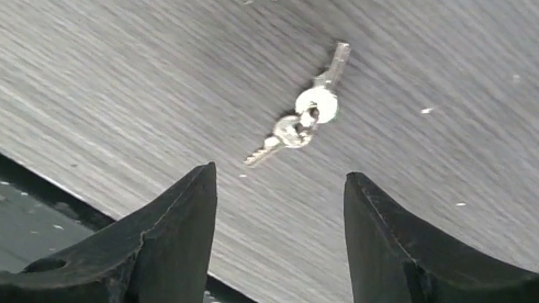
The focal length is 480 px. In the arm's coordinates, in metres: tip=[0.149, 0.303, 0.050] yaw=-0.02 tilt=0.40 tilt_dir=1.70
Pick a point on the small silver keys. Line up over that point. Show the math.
Small silver keys: pixel (305, 103)
Going straight down, the gripper lands at: (283, 120)
Error right in the picture ~ 0.009 m
Error up in the picture ~ 0.008 m
Picture right, in the arm's axes = (cos(yaw), sin(yaw)) = (cos(-0.02), sin(-0.02)) = (1.000, -0.020)
Picture up, in the arm's axes = (-sin(yaw), cos(yaw)) = (0.020, 1.000)
Move = error right * picture right + error up * picture up = 0.009 * (1.000, -0.020) + 0.008 * (0.020, 1.000) = (0.009, 0.008) m
Goal = tip + move = (0.149, 0.303) + (0.009, 0.008) = (0.158, 0.311) m
Length of the move = sqrt(0.009**2 + 0.008**2) = 0.012 m
Already lined up (within 0.02 m)? 0.012 < 0.02, so yes
